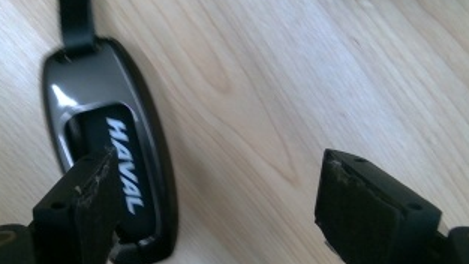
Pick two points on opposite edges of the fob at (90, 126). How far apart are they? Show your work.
Real size ≈ 3.8 cm
Opposite edges: (52, 139), (153, 106)
Size in the image = √((153 - 52)² + (139 - 106)²) = 106 px
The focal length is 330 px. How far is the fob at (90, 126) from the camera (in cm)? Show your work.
Depth = focal length × real size / size in the image = 330 × 3.8 / 106 = 11.8 cm
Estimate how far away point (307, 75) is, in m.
0.132
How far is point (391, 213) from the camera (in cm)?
6.7
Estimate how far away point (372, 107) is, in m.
0.135
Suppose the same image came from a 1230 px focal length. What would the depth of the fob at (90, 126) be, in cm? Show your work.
Depth = focal length × real size / size in the image = 1230 × 3.8 / 106 = 44.1 cm
